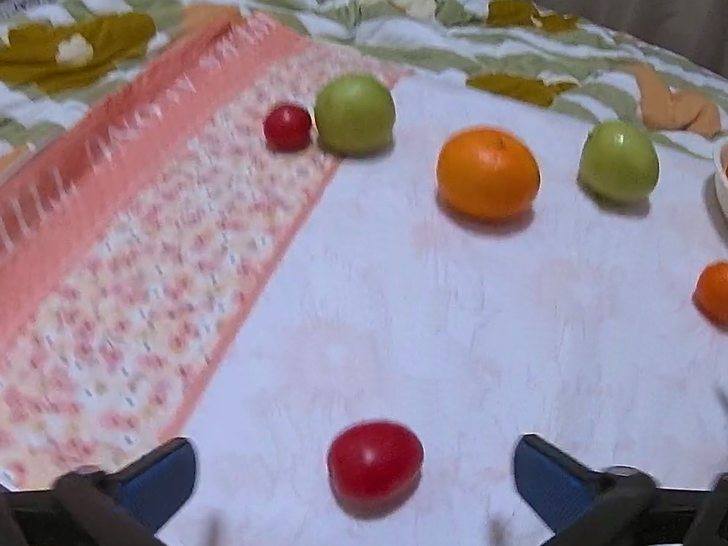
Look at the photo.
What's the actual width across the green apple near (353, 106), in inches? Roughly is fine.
2 in
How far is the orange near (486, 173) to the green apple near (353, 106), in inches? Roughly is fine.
4 in
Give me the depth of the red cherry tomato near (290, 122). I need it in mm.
320 mm
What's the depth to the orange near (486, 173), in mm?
270 mm
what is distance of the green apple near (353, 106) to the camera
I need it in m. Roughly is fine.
0.31 m
